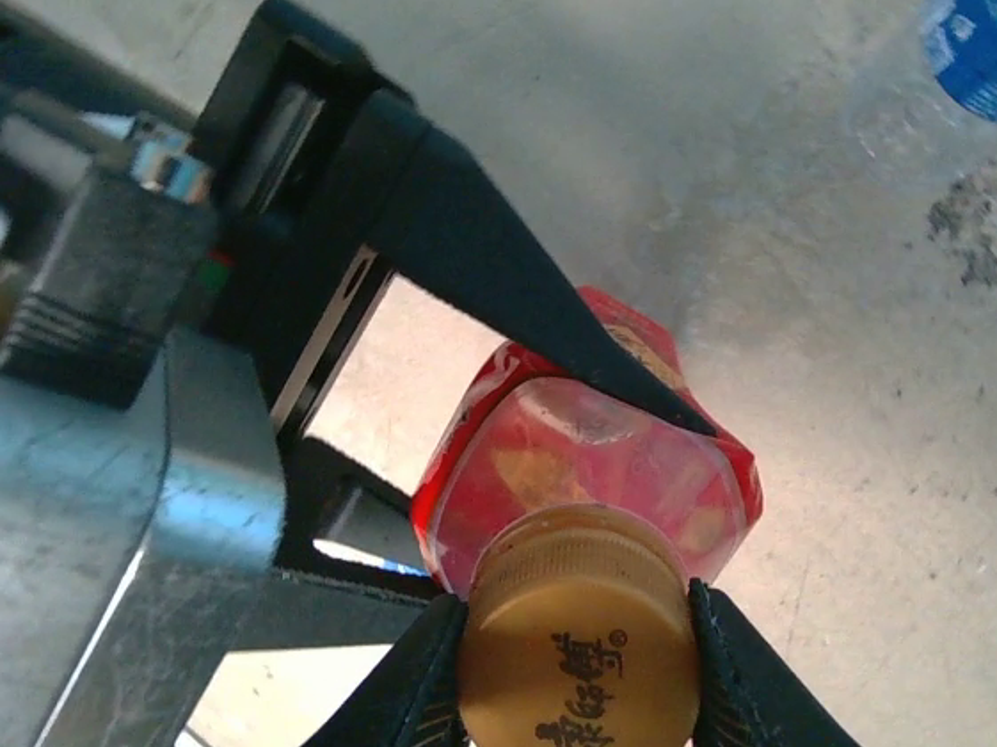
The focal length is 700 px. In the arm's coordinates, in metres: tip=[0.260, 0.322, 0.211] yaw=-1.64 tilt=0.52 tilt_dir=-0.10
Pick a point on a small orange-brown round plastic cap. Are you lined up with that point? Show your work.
Small orange-brown round plastic cap: pixel (578, 657)
Going straight down, the gripper lands at: (579, 628)
Gap right in the image ≈ 0.000 m
Gap up in the image ≈ 0.002 m
Image right, in the arm's axes = (cos(yaw), sin(yaw)) = (cos(-1.64), sin(-1.64)) = (-0.069, -0.998)
Image up, in the arm's axes = (-sin(yaw), cos(yaw)) = (0.998, -0.069)
Move = gap right × image right + gap up × image up = 0.000 × (-0.069, -0.998) + 0.002 × (0.998, -0.069) = (0.002, 0.000) m
Goal = tip + move = (0.260, 0.322) + (0.002, 0.000) = (0.262, 0.322) m
Length of the move = √(0.002² + 0.000²) = 0.002 m
Lined up (within 0.02 m)? 0.002 < 0.02, so yes
